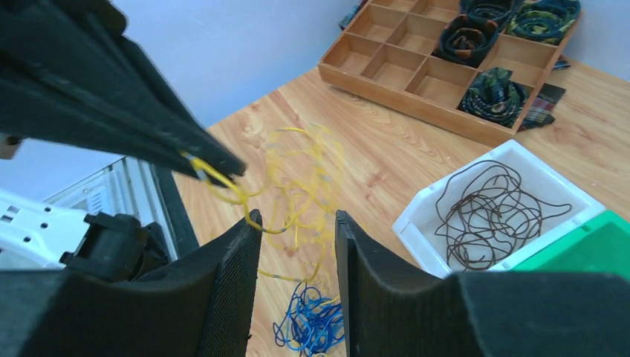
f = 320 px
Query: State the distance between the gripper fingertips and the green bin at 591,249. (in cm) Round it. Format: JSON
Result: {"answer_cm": 38}
